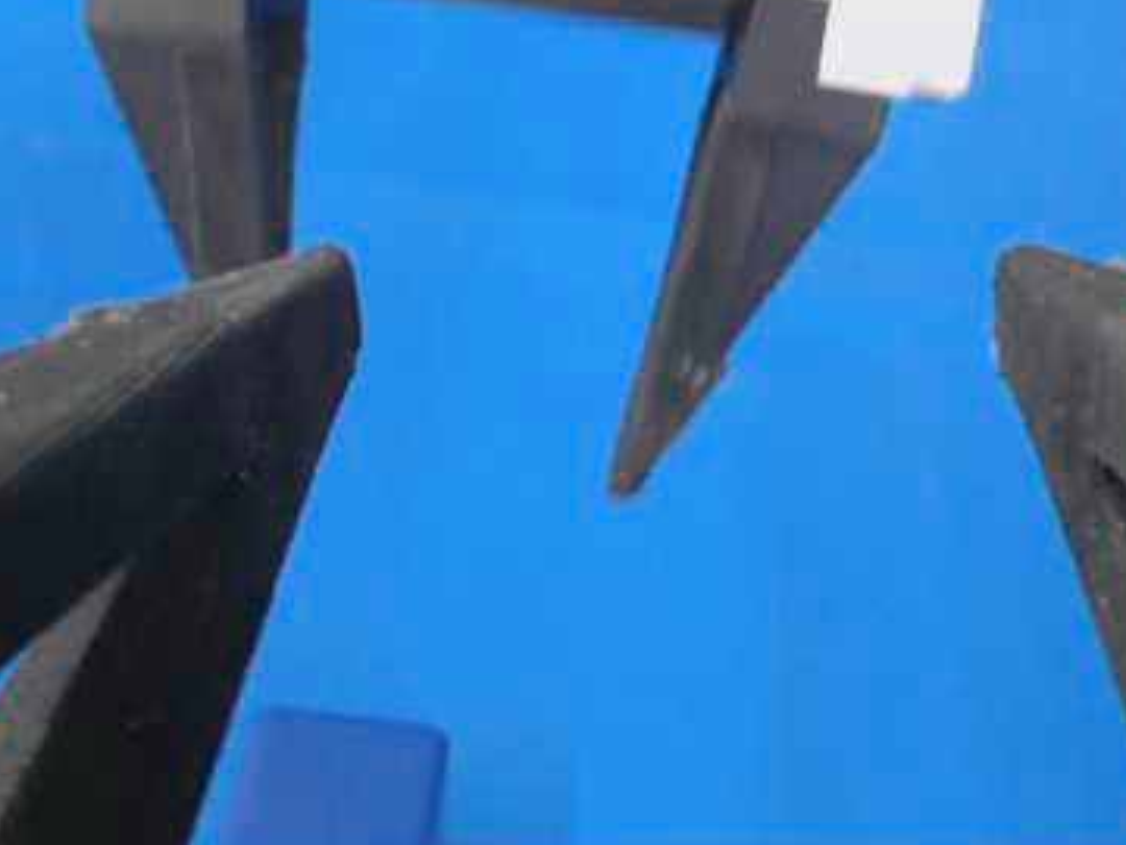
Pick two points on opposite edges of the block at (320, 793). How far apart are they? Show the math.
Real size ≈ 3.8 cm
Edge pixels: (231, 784), (439, 807)
Apparent size = √((439 - 231)² + (807 - 784)²) = 209 px
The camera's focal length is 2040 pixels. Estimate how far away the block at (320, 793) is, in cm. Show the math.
Distance = focal length · real size / apparent size = 2040 · 3.8 / 209 = 37.1 cm
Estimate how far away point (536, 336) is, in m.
0.564
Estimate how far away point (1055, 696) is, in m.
0.496
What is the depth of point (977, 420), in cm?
56.8
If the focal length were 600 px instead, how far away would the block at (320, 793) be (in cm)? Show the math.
Distance = focal length · real size / apparent size = 600 · 3.8 / 209 = 10.9 cm
